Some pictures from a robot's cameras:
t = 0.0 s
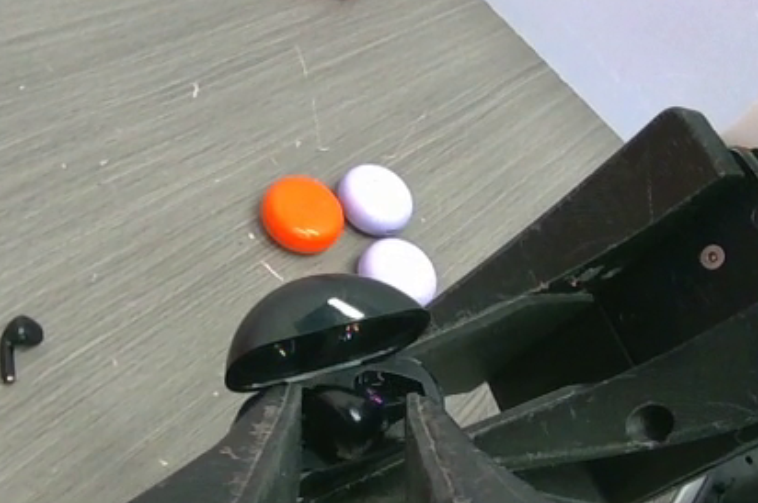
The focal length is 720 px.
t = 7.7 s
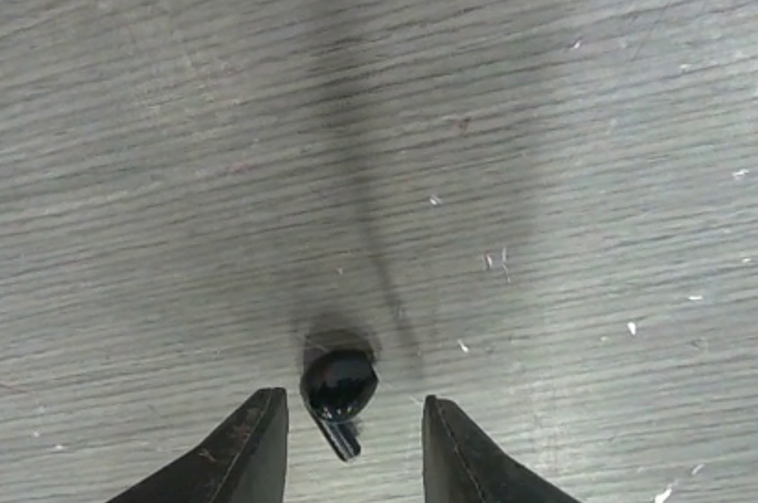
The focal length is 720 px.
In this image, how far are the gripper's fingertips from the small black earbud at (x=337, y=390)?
0.7 centimetres
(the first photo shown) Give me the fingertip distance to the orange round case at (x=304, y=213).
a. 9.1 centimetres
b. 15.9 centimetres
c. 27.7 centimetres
c
